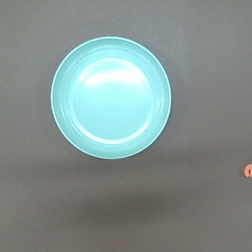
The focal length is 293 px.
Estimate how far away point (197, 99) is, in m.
0.506
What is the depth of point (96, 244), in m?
0.558
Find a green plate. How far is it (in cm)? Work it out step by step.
Pixel: (111, 98)
Endpoints: (50, 98), (171, 98)
Apparent size = 171 - 50 = 121 px
Actual size ~ 19.8 cm
Distance from the camera = focal length * actual size / apparent size = 293 * 19.8 / 121 = 47.9 cm
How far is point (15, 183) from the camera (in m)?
0.530
